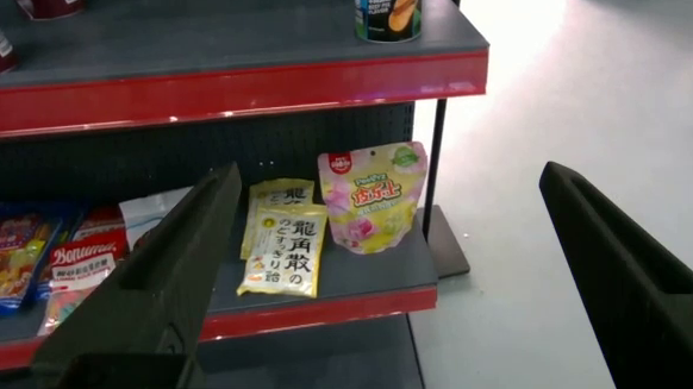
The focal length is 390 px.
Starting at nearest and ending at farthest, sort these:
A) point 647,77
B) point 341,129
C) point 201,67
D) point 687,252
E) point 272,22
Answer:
point 201,67 → point 272,22 → point 341,129 → point 687,252 → point 647,77

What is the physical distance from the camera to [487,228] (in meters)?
1.39

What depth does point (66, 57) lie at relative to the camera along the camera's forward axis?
37.7cm

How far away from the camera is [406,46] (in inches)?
14.12

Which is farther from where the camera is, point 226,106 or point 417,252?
point 417,252

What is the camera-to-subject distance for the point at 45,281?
27.72 inches

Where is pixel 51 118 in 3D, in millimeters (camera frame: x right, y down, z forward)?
(-255, -66, 349)

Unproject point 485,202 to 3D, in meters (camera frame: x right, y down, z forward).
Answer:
(0.529, 0.032, 1.475)

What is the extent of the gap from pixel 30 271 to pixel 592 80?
2.36m

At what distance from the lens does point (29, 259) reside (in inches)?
28.04

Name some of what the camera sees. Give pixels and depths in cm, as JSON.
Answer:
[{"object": "patterned can", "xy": [388, 4], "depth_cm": 34.2}, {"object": "pink bag", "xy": [372, 195], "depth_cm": 64.3}, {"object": "yellow bag", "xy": [281, 237], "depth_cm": 72.5}]

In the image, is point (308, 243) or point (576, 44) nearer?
point (308, 243)

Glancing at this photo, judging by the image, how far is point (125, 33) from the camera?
419 millimetres

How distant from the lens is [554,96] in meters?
1.91

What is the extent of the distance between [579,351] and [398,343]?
20.88 inches

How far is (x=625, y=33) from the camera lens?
7.606ft

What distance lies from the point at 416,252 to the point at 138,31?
0.54 m

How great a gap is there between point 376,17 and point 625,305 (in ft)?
1.07
